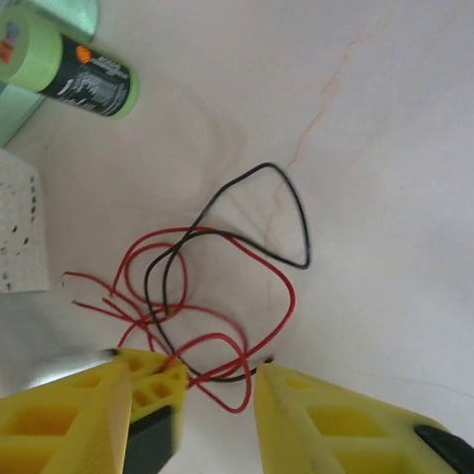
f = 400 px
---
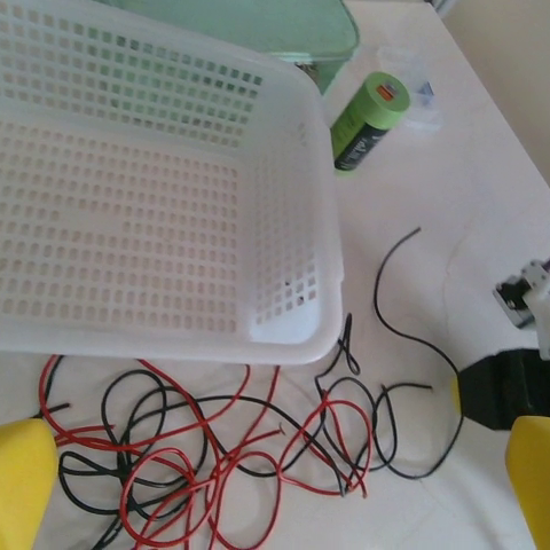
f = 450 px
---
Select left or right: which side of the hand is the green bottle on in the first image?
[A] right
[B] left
[B] left
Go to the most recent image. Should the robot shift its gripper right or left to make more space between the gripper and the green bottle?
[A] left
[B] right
[A] left
